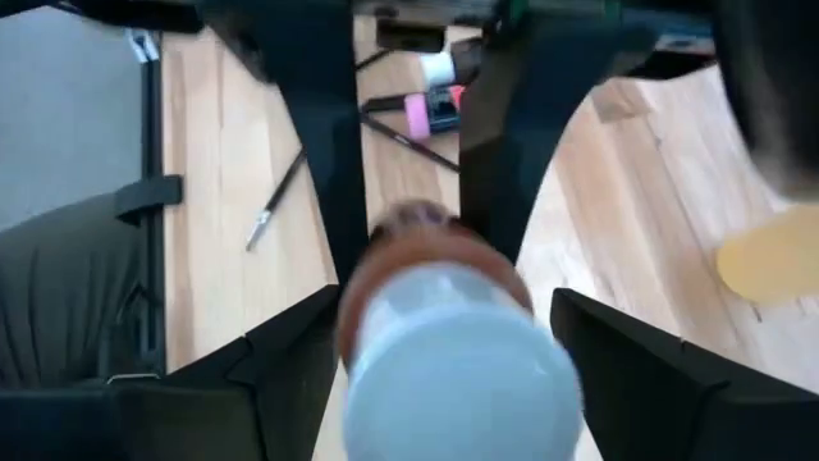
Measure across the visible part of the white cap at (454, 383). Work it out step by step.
Actual size ≈ 2.7 cm
Edges: (351, 383), (579, 383)
Size in the image = 579 - 351 = 228 px
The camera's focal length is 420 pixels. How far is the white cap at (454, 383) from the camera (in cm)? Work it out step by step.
Distance from the camera = focal length · actual size / size in the image = 420 · 2.7 / 228 = 5.0 cm
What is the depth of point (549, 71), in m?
0.086
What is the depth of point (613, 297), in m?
0.286
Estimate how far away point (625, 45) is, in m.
0.087
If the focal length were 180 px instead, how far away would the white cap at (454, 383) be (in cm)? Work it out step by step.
Distance from the camera = focal length · actual size / size in the image = 180 · 2.7 / 228 = 2.1 cm
